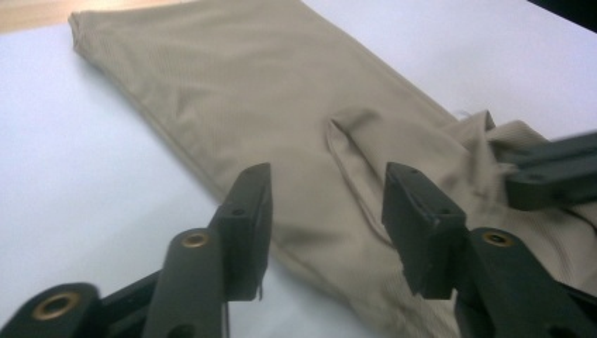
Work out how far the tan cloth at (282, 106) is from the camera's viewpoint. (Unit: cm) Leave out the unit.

20.8

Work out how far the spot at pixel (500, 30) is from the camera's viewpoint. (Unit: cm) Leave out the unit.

33.4

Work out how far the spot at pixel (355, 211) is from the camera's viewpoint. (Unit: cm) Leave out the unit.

15.2

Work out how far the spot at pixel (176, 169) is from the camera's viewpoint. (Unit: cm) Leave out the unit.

16.9

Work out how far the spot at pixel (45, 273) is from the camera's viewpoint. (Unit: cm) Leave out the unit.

13.0

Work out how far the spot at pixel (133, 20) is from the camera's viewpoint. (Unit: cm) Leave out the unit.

24.0

